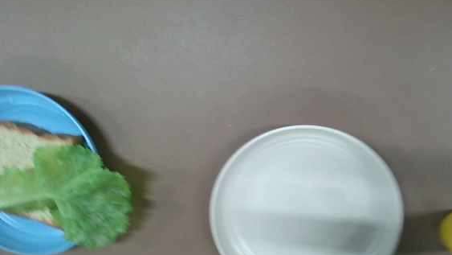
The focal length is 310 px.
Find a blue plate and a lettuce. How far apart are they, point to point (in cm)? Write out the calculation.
Blue plate: at (24, 237), depth: about 38.5 cm
Lettuce: at (86, 197), depth: about 33.6 cm
Offset across the image: about 11.9 cm
Depth offset = 38.5 - 33.6 = 4.9 cm
Distance = sqrt(offset across the image^2 + depth offset^2) = sqrt(11.9^2 + 4.9^2) = 12.9 cm
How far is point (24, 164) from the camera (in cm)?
35.2
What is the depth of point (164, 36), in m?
0.33
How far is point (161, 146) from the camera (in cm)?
35.4
